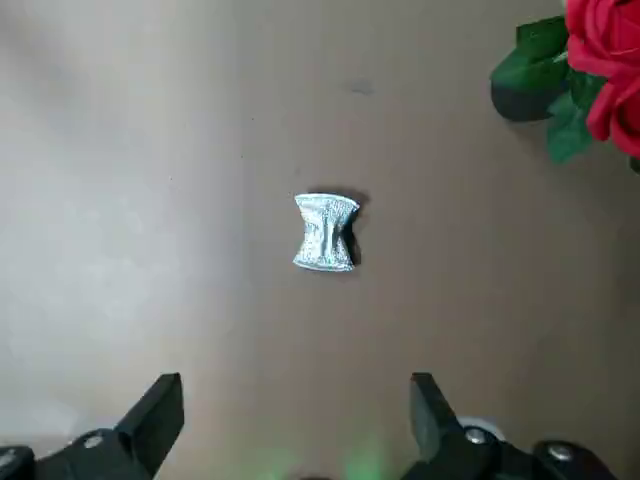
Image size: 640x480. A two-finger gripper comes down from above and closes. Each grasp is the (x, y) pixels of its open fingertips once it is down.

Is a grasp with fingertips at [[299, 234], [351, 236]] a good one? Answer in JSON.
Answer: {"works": true}

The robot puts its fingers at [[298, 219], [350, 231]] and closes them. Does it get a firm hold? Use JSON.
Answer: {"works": true}

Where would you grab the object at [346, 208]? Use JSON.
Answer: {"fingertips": [[299, 231], [352, 234]]}

